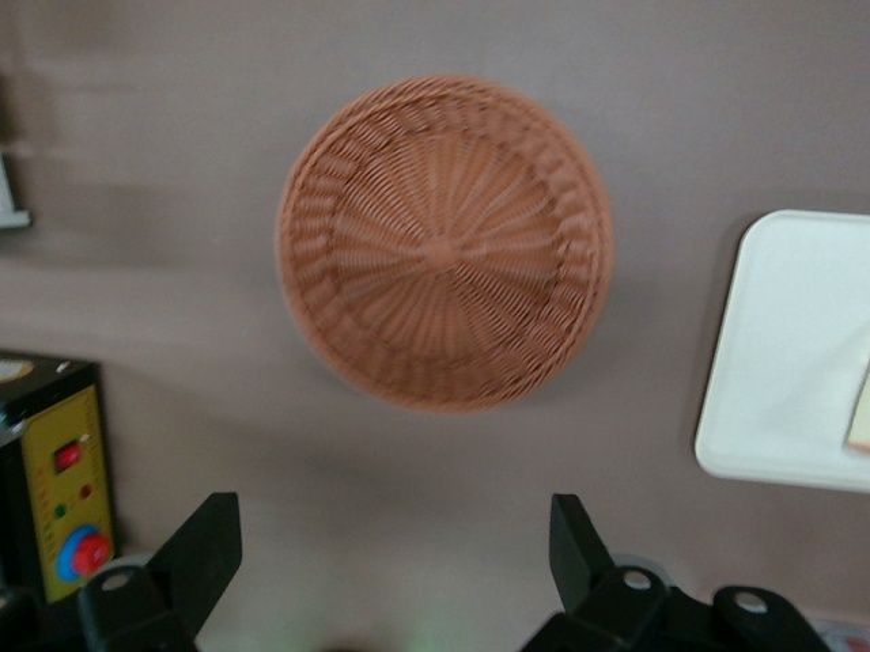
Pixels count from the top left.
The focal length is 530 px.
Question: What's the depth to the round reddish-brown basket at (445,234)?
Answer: Its depth is about 49.2 centimeters.

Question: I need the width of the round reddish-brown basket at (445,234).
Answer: Best guess: 29.0 centimeters.

